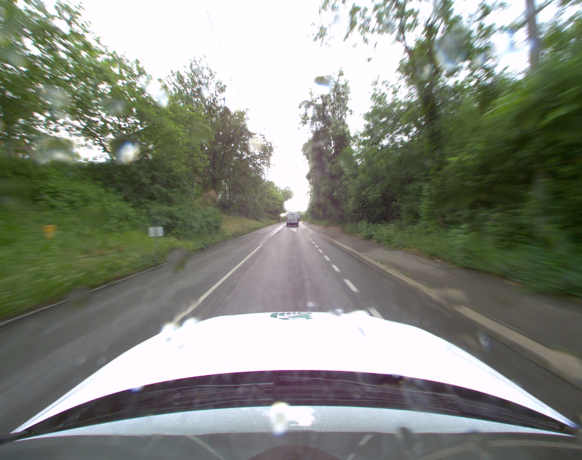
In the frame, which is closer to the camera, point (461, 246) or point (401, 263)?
point (461, 246)

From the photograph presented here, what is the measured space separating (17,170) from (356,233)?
1813 centimetres

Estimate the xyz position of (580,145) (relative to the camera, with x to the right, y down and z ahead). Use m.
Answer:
(5.20, -1.51, 4.54)

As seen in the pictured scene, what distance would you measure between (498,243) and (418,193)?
5217 millimetres

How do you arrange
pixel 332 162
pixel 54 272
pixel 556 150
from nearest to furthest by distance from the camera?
pixel 556 150, pixel 54 272, pixel 332 162

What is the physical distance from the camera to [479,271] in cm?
601

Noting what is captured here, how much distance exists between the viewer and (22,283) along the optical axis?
17.4 feet

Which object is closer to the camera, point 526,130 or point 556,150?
point 556,150

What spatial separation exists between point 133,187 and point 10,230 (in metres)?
8.54

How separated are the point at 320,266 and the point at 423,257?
3.25 metres

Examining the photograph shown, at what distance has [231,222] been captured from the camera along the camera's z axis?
29212mm

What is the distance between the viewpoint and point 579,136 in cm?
428

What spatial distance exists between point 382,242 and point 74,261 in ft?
37.2

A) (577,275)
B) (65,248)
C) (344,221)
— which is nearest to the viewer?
(577,275)

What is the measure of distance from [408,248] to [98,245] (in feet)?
38.3

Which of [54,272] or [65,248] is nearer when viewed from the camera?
[54,272]

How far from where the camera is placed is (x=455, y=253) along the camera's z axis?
264 inches

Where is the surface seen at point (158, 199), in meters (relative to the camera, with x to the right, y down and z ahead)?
(-7.75, -1.76, 14.59)

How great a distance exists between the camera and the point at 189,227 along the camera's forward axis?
15.0 metres

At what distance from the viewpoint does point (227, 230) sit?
73.5 ft

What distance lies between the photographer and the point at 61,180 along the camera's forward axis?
447 inches

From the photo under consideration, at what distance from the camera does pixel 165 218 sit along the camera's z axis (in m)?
13.9

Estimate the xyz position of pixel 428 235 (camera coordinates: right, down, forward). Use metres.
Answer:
(5.24, 0.17, 9.77)
